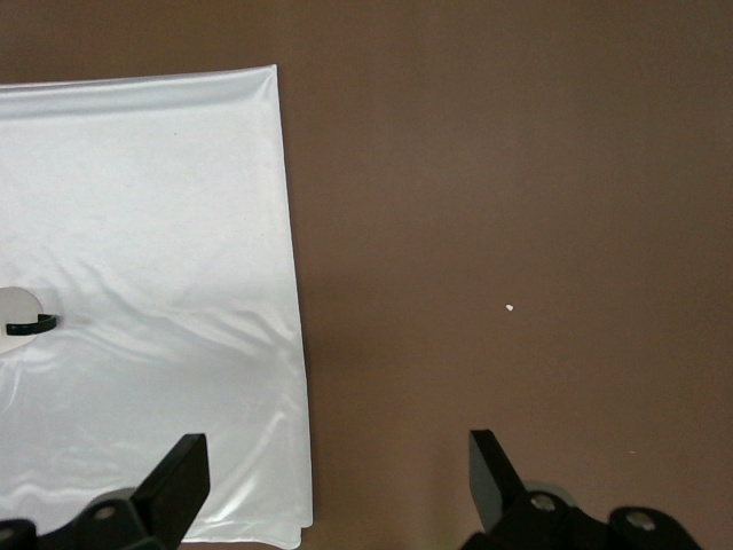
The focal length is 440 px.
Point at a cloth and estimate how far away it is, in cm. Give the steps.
Position in the image: (146, 222)
Edges: (44, 307), (297, 307)
Span in the image = 297 - 44 = 253 px
True span ≈ 37.5 cm
Depth = focal length · true span / span in the image = 440 · 37.5 / 253 = 65.2 cm
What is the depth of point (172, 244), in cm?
63.1
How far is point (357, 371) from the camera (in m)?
0.652
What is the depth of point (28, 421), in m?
0.670
